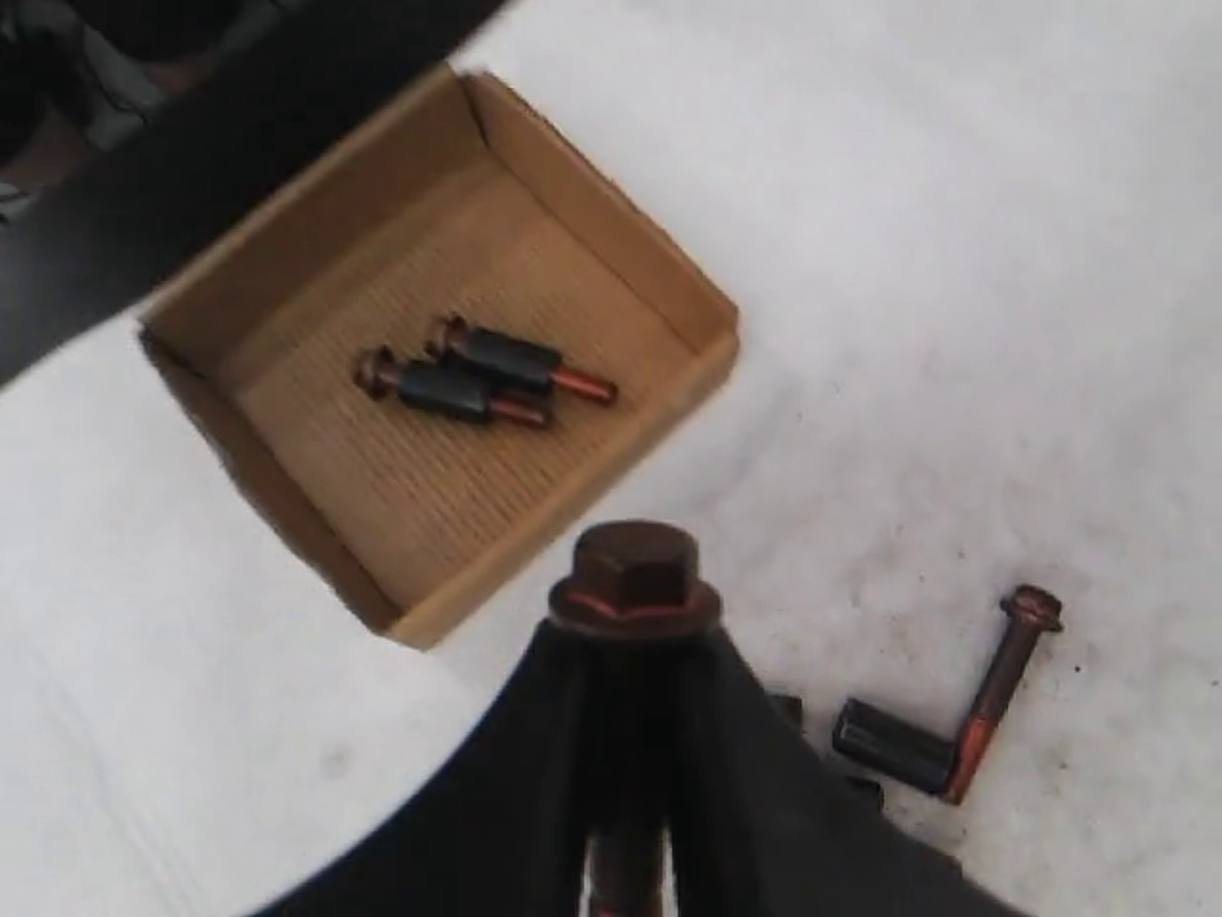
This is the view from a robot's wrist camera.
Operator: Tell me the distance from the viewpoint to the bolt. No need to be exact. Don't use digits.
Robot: Ten centimetres.
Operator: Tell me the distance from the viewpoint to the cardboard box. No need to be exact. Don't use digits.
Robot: Thirty-five centimetres.
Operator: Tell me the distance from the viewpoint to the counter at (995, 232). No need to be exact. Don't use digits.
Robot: Thirty-seven centimetres.
